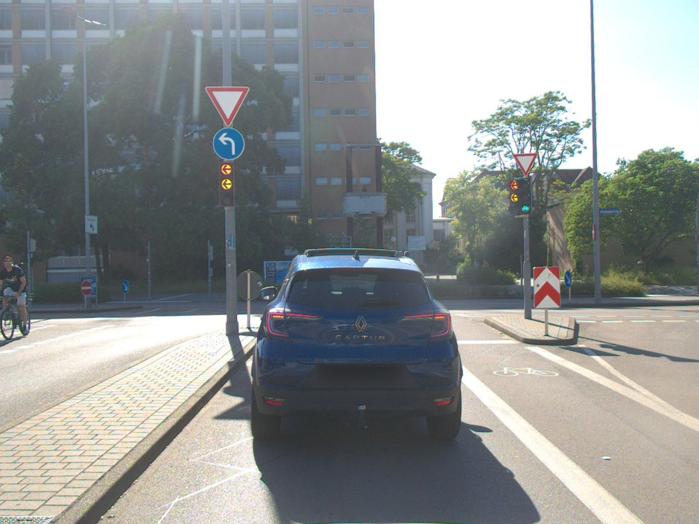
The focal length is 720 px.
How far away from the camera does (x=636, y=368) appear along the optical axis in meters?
10.2

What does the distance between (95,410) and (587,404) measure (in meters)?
5.06

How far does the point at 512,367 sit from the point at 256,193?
51.6m

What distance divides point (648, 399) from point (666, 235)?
133 ft

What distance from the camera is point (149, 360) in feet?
33.3

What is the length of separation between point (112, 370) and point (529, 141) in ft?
198

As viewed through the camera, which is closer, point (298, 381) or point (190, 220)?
point (298, 381)

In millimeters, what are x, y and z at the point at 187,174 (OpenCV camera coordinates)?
(-11331, -5826, 50256)

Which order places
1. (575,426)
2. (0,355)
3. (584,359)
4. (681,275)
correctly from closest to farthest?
(575,426)
(584,359)
(0,355)
(681,275)

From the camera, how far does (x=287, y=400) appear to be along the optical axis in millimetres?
5695

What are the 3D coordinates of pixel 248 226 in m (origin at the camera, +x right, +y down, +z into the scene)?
(-7.51, -2.53, 53.22)

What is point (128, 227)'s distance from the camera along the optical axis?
49.6 m

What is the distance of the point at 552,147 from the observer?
65543 mm

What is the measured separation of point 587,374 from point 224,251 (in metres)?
44.9

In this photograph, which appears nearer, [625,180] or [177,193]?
[625,180]

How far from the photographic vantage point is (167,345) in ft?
43.4

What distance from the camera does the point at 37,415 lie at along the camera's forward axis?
6.65 meters

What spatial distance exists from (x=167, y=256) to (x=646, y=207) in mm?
32052

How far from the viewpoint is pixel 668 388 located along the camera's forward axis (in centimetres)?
875

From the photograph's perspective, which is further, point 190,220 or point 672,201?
point 190,220

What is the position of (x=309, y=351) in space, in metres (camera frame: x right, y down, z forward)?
(-0.31, 0.67, 5.65)

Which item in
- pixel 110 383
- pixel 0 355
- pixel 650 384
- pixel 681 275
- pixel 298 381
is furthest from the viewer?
pixel 681 275

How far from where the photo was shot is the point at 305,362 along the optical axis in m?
5.63
